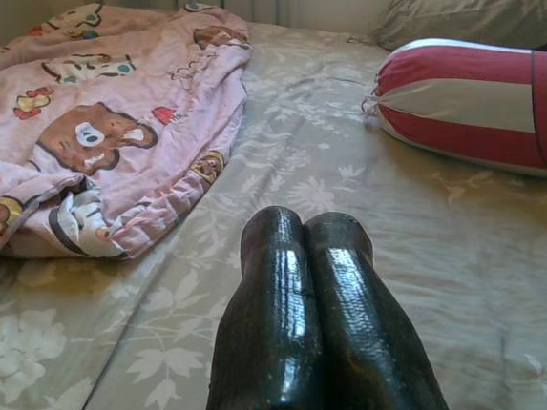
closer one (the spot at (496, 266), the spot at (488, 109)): the spot at (496, 266)
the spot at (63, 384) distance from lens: 0.38 metres
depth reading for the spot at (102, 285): 0.48 metres
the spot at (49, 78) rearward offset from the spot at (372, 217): 0.26 metres
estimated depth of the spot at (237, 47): 1.00 metres
